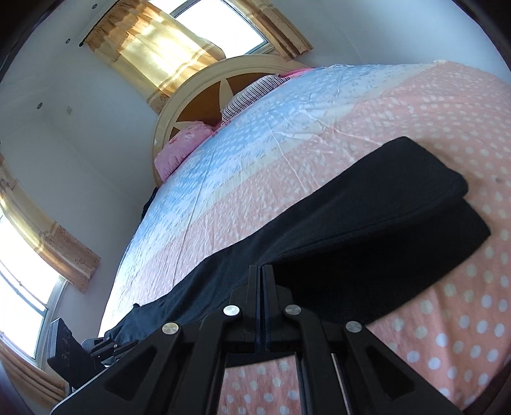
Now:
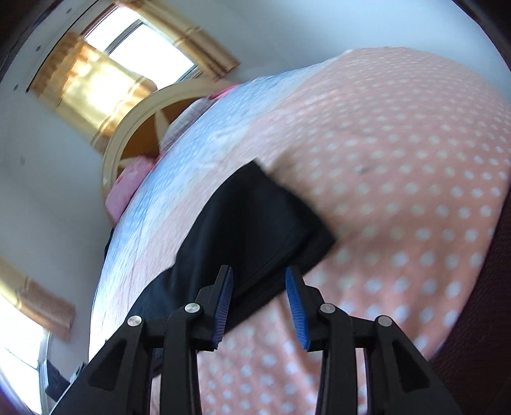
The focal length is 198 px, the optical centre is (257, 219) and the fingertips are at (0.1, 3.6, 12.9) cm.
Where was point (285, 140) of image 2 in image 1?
[415, 129]
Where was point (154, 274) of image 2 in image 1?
[230, 240]
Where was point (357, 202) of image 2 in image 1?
[496, 207]
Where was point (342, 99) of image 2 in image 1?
[463, 108]
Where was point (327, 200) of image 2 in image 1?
[476, 198]
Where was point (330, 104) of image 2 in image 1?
[452, 108]
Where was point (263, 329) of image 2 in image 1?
[413, 322]
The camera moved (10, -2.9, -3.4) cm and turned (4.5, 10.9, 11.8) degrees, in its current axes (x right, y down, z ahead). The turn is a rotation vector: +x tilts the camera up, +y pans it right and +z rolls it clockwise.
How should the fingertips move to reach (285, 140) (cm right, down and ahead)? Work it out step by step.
Match in image 1: (415, 129)
Lens distortion: too large to triangulate
Depth ≈ 24.4 cm
Right of the camera ≈ 3.6 cm
Down from the camera ≈ -10.5 cm
From the fingertips = (right, down, depth) - fingertips = (3.6, -10.5, 24.4) - (0.1, 3.6, 12.9) = (3.5, -14.1, 11.5) cm
Is that point where the fingertips would close? no
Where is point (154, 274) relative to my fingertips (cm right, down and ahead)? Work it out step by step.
Match in image 1: (230, 240)
Lens distortion: too large to triangulate
Depth ≈ 31.3 cm
Right of the camera ≈ -18.7 cm
Down from the camera ≈ 9.8 cm
From the fingertips = (right, down, depth) - fingertips = (-18.7, 9.8, 31.3) - (0.1, 3.6, 12.9) = (-18.8, 6.2, 18.4) cm
Is that point where the fingertips would close? no
